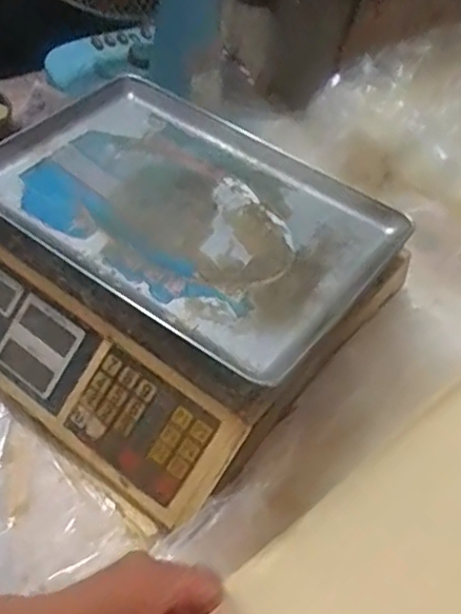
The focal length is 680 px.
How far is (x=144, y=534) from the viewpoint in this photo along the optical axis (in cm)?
48.7

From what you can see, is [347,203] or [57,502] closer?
[57,502]

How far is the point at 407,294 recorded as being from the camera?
65.9 centimetres

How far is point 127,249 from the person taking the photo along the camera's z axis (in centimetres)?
55.2

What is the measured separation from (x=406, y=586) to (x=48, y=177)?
17.38 inches

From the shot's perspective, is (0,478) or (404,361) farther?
(404,361)

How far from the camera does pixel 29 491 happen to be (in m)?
0.509

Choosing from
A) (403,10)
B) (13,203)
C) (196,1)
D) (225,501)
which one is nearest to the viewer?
(225,501)

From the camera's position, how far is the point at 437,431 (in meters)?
0.568

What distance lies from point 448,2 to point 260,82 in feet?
0.967

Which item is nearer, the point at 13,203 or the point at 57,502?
the point at 57,502

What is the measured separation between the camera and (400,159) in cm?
76.1

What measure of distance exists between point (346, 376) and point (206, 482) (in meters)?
0.159

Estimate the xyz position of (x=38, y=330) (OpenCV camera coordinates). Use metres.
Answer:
(-0.158, 0.019, 0.551)

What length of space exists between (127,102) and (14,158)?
14.4cm

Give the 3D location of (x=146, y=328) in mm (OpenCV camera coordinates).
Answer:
(-64, 16, 516)

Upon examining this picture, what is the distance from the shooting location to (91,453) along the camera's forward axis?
1.688ft

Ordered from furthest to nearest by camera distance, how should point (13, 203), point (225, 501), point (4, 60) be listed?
point (4, 60), point (13, 203), point (225, 501)

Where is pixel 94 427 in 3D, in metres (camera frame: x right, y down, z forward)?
(-0.105, 0.092, 0.515)

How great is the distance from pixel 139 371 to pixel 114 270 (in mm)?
84

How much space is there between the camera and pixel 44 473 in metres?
0.519

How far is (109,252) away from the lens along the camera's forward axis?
54.8 centimetres

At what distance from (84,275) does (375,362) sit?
10.08 inches
